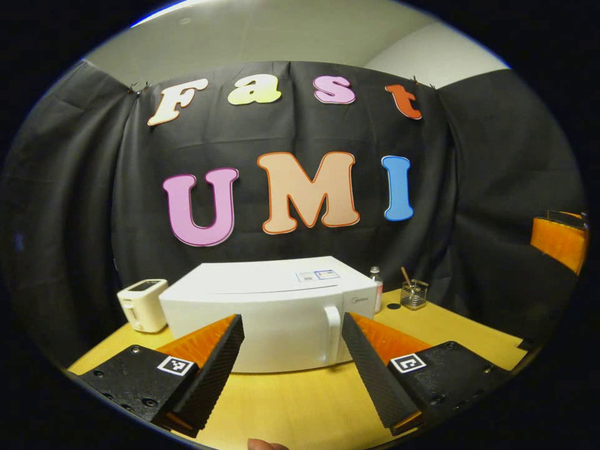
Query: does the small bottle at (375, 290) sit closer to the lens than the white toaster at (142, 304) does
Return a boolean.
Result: True
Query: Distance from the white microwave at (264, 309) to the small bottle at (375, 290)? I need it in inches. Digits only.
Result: 7.5
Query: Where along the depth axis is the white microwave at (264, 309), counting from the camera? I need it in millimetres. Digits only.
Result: 281
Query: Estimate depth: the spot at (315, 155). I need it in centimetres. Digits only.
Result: 68.4
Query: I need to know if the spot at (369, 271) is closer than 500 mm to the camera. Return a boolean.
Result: False
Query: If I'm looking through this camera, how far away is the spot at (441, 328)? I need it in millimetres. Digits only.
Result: 386
